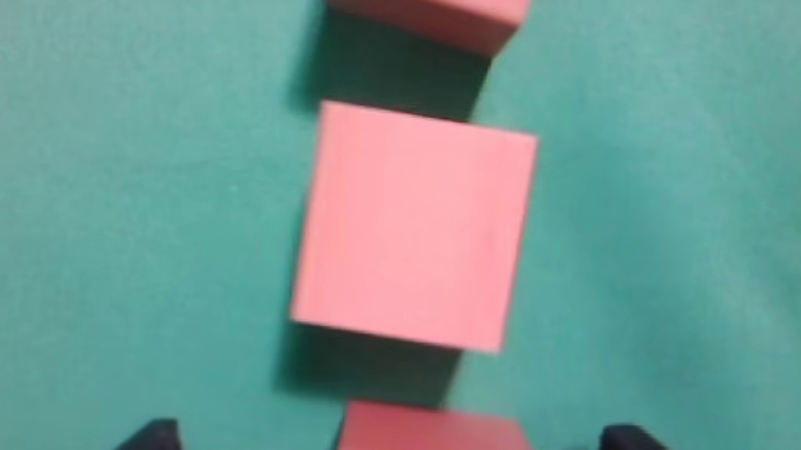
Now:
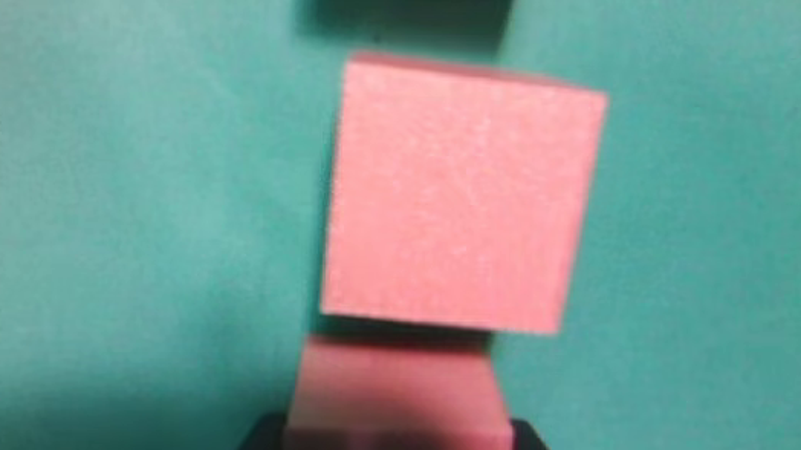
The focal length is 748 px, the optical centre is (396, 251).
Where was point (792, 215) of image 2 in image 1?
out of view
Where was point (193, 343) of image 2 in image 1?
[709, 398]
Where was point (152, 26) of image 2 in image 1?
[693, 116]
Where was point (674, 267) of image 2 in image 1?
out of view
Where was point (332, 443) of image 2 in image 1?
out of view
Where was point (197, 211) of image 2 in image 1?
[721, 274]
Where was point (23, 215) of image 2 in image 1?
[570, 283]
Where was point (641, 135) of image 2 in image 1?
out of view
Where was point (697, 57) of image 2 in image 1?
out of view
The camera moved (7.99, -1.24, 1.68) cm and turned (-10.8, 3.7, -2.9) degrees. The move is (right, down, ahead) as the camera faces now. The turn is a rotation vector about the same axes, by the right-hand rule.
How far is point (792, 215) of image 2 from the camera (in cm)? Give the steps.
In image 1: out of view, so can't triangulate
Depth: about 12.4 cm
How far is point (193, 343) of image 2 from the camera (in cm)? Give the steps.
In image 1: (709, 398)
Lens distortion: small
Without the rotation = (709, 398) rotated by (10.8, -3.7, 2.9) degrees = (644, 267)
Shift in x = 644 - 193 = 451 px
Pixels from centre = 644 - 396 = 248 px
Depth = (focal length * move right - pixels from centre * move ahead) / shift = (748 * 7.99 - 248 * 1.68) / 451 = (5976.52 - 416.64) / 451 = 5559.88 / 451 = 12.3 cm
